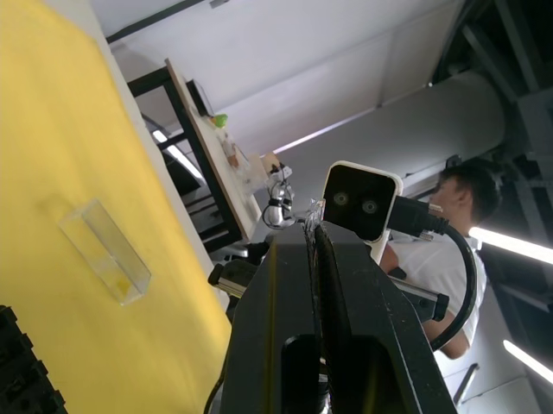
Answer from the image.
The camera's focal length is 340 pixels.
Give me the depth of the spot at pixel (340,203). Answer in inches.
8.2
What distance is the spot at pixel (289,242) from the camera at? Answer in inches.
3.1
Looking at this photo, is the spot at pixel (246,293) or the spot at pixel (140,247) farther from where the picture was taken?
spot at pixel (140,247)
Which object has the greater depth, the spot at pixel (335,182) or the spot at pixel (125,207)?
spot at pixel (125,207)
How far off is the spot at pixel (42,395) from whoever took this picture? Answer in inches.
6.0
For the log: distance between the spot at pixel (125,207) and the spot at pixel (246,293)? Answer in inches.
14.3
